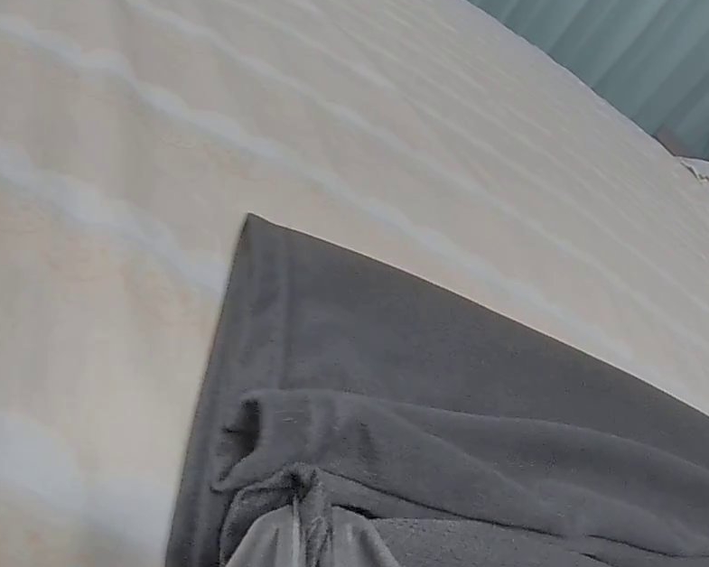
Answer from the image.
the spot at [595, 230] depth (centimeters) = 36.9
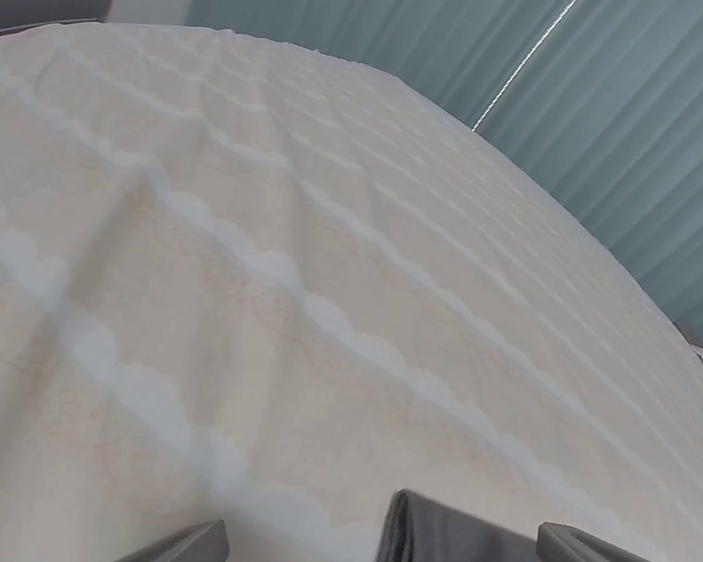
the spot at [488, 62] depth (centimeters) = 126.1
